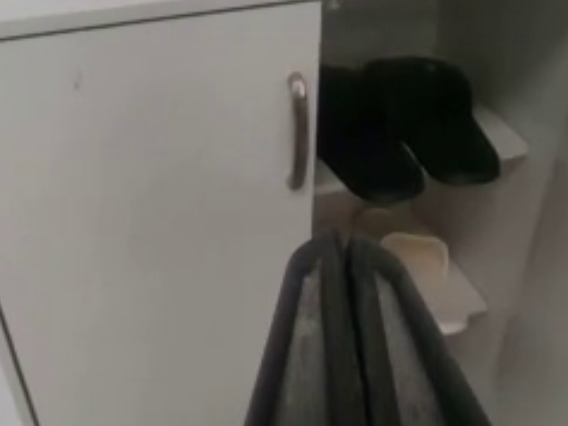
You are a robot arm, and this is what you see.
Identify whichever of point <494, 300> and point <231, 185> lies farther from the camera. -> Point <494, 300>.
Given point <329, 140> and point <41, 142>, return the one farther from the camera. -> Point <329, 140>.
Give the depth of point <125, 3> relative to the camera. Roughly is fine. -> 43 cm.
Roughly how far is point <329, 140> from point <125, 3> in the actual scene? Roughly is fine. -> 27 cm.
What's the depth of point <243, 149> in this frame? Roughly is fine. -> 51 cm.
